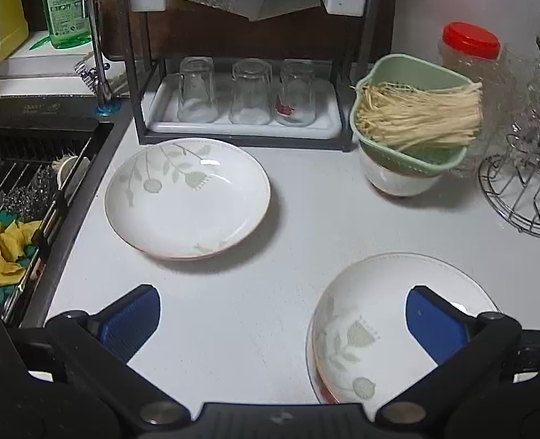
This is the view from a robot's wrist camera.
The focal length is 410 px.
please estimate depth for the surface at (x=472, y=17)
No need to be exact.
The camera is separated from the surface at (x=472, y=17) by 21 in.

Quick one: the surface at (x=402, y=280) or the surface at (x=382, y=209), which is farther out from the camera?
Seen from the camera, of the surface at (x=382, y=209) and the surface at (x=402, y=280) the further one is the surface at (x=382, y=209).

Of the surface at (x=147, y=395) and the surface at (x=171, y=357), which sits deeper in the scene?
Out of the surface at (x=147, y=395) and the surface at (x=171, y=357), the one further from the camera is the surface at (x=171, y=357).

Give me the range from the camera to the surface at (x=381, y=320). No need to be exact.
From the lens, the surface at (x=381, y=320) is about 15 in away.

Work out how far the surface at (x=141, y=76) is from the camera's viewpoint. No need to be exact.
Seen from the camera, the surface at (x=141, y=76) lies at a depth of 23 in.

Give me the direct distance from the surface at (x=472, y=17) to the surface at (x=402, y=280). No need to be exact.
Taking depth into account, the surface at (x=472, y=17) and the surface at (x=402, y=280) are 17 in apart.

